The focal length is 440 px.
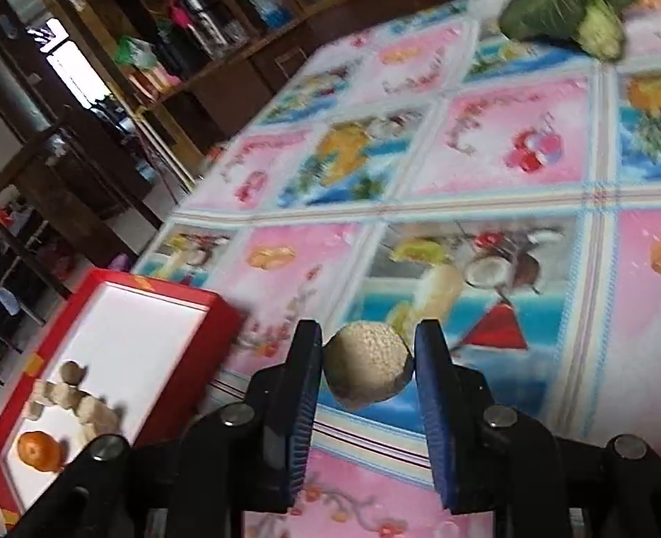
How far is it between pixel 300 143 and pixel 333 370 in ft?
1.23

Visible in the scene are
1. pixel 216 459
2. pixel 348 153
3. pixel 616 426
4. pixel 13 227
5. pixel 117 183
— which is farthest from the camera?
pixel 13 227

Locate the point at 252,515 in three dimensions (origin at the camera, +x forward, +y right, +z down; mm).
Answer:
(194, -41, 126)

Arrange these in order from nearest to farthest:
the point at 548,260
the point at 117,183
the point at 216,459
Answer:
the point at 216,459 → the point at 548,260 → the point at 117,183

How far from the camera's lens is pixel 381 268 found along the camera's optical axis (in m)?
0.26

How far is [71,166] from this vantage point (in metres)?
3.63

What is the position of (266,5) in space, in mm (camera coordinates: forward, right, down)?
(1318, -244, -915)

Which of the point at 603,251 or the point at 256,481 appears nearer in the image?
the point at 256,481

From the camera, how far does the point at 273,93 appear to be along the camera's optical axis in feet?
4.94

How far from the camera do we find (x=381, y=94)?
17.08 inches

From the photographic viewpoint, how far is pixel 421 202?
0.28 meters

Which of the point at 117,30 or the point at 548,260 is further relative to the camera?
the point at 117,30

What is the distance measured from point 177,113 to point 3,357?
3054mm

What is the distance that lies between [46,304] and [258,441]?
165.28 inches

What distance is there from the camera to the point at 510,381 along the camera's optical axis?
0.560 feet

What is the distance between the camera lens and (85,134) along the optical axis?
3.26 meters

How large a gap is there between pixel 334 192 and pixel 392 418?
20.5cm

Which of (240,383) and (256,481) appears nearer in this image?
(256,481)

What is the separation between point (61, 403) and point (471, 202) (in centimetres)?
38.4

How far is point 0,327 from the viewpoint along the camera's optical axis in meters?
3.16

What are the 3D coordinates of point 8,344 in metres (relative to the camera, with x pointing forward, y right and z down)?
(3.132, -2.946, 0.765)

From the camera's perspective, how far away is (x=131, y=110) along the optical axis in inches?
78.36

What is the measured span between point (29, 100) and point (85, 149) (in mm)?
3566
